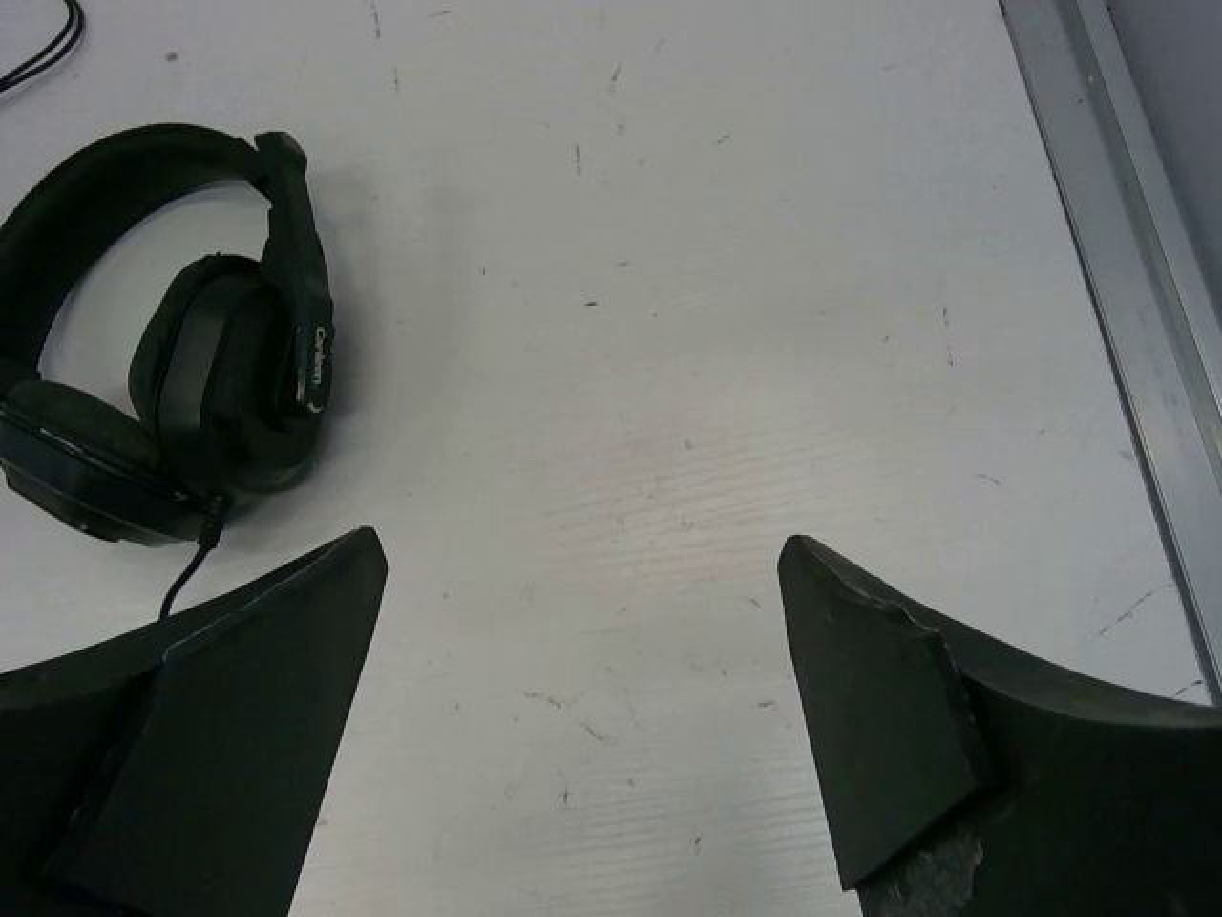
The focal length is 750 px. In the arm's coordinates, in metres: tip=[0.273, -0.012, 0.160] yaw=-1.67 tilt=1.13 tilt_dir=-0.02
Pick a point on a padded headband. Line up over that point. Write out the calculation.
Padded headband: at (125, 176)
Going straight down, the gripper lands at: (662, 599)
Error right in the picture ≈ -0.242 m
Error up in the picture ≈ 0.190 m
Picture right, in the arm's axes = (cos(yaw), sin(yaw)) = (cos(-1.67), sin(-1.67)) = (-0.099, -0.995)
Picture up, in the arm's axes = (-sin(yaw), cos(yaw)) = (0.995, -0.099)
Move = error right × picture right + error up × picture up = -0.242 × (-0.099, -0.995) + 0.190 × (0.995, -0.099) = (0.213, 0.222) m
Goal = tip + move = (0.273, -0.012) + (0.213, 0.222) = (0.486, 0.210) m
Length of the move = √(0.213² + 0.222²) = 0.308 m
Lined up before the move (within 0.02 m)? 0.308 ≥ 0.02, so no
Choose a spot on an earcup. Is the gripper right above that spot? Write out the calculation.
Earcup: at (65, 411)
Going straight down, the gripper lands at: (662, 599)
Error right in the picture ≈ -0.205 m
Error up in the picture ≈ 0.062 m
Picture right, in the arm's axes = (cos(yaw), sin(yaw)) = (cos(-1.67), sin(-1.67)) = (-0.099, -0.995)
Picture up, in the arm's axes = (-sin(yaw), cos(yaw)) = (0.995, -0.099)
Move = error right × picture right + error up × picture up = -0.205 × (-0.099, -0.995) + 0.062 × (0.995, -0.099) = (0.082, 0.198) m
Goal = tip + move = (0.273, -0.012) + (0.082, 0.198) = (0.355, 0.186) m
Length of the move = √(0.082² + 0.198²) = 0.214 m
Lined up (within 0.02 m)? 0.214 ≥ 0.02, so no
